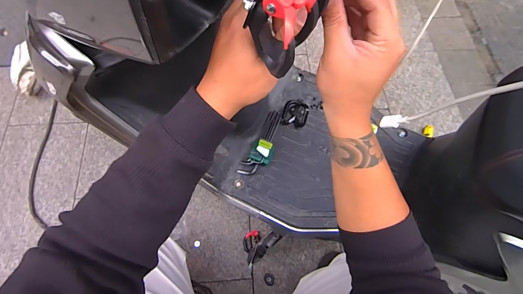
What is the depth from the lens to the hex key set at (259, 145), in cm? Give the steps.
Opposite edges: (280, 112), (243, 175)
True size across the view ≈ 17.8 cm
Apparent size = sqrt((280 - 243)^2 + (175 - 112)^2) = 73 px
Focal length ≈ 290 px
Depth = focal length * true size / apparent size = 290 * 17.8 / 73 = 70.7 cm
